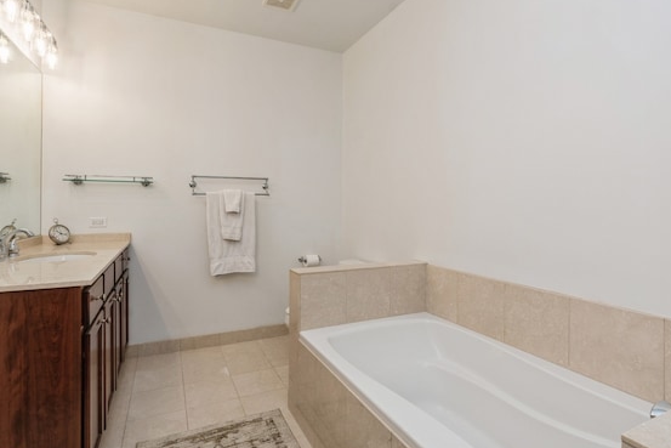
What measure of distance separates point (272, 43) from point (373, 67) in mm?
895

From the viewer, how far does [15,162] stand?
5.88 feet

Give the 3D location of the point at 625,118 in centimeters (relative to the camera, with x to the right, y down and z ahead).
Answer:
(100, -37, 119)

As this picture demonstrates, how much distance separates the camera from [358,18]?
2452 millimetres

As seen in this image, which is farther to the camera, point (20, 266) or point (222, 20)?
point (222, 20)

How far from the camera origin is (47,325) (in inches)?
43.6

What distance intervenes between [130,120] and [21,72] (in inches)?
24.2

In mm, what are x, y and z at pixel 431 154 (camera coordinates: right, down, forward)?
(577, -422, 2036)

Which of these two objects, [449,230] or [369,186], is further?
[369,186]

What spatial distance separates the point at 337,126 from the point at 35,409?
8.76 ft

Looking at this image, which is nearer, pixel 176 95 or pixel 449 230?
pixel 449 230

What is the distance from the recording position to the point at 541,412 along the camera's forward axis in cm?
136

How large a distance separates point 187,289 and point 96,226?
0.77 meters

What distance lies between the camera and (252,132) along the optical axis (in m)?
2.71

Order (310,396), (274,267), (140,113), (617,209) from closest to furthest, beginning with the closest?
1. (617,209)
2. (310,396)
3. (140,113)
4. (274,267)

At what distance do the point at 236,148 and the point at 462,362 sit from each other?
216 cm

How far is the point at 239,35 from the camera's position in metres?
2.63

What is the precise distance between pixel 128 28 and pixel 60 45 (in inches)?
17.7

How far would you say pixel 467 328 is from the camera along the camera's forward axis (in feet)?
5.90

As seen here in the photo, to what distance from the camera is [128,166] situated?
2.33 meters

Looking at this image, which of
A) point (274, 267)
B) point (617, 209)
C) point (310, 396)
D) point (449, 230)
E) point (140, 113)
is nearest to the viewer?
point (617, 209)

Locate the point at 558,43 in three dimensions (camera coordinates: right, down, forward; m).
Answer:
(0.90, -0.74, 1.37)

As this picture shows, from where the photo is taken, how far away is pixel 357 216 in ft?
9.36
